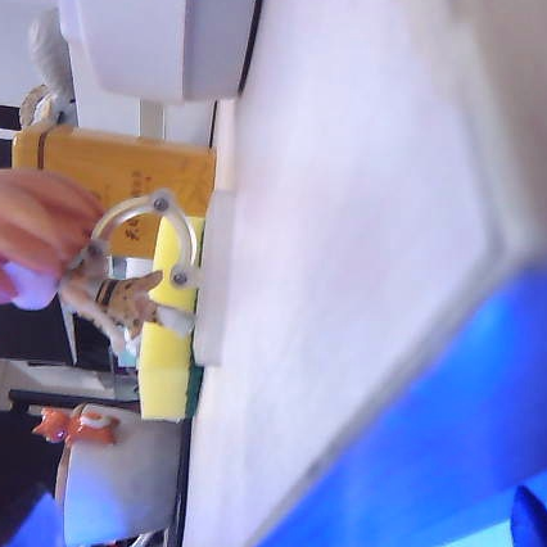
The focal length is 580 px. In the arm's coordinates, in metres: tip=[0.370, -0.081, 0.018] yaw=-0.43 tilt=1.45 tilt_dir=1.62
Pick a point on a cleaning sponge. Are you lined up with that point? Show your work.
Cleaning sponge: at (168, 346)
Going straight down, the gripper lands at: (281, 495)
Offset right in the image ≈ -0.194 m
Offset up in the image ≈ 0.098 m
Image right, in the arm's axes = (cos(yaw), sin(yaw)) = (cos(-0.43), sin(-0.43)) = (0.909, -0.417)
Image up, in the arm's axes = (-sin(yaw), cos(yaw)) = (0.417, 0.909)
Move = offset right × image right + offset up × image up = -0.194 × (0.909, -0.417) + 0.098 × (0.417, 0.909) = (-0.135, 0.170) m
Goal = tip + move = (0.370, -0.081) + (-0.135, 0.170) = (0.235, 0.089) m
Length of the move = √((-0.135)² + 0.170²) = 0.217 m
Lined up (within 0.02 m)? 0.217 ≥ 0.02, so no
